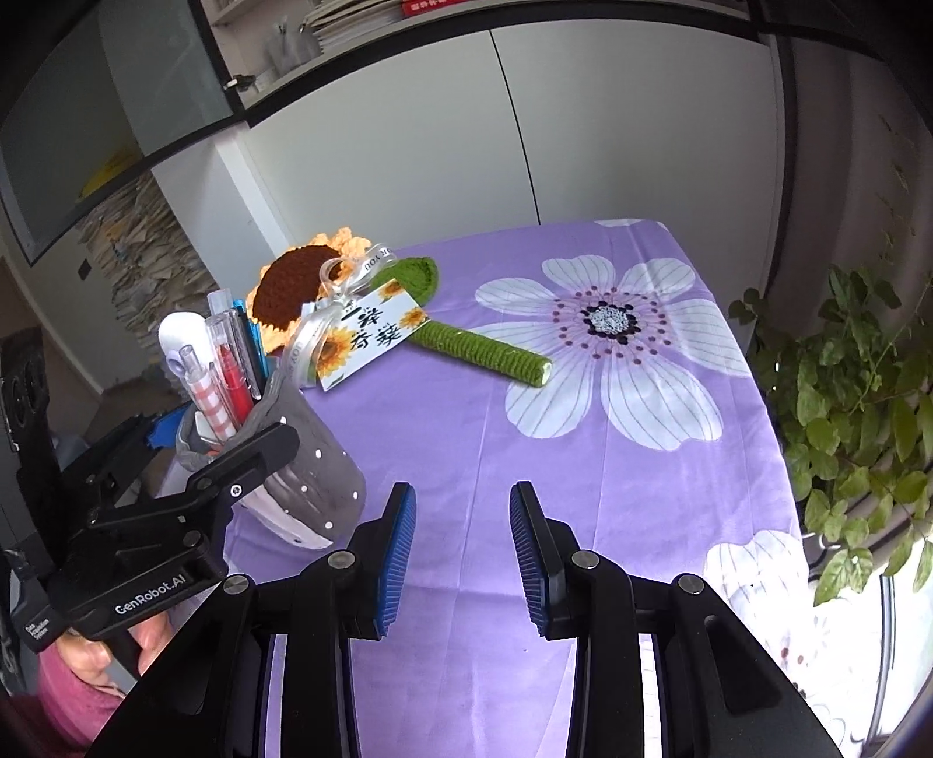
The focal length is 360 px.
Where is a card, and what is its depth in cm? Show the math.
Position in the image: (383, 316)
Opposite edges: (317, 361), (413, 299)
Size in pixels = √((413 − 317)² + (361 − 299)²) = 114 px
Physical size ≈ 10.3 cm
Depth = focal length × physical size ÷ size in pixels = 360 × 10.3 ÷ 114 = 32.5 cm
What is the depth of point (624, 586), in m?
0.07
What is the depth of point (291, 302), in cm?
35.4
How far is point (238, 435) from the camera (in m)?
0.13
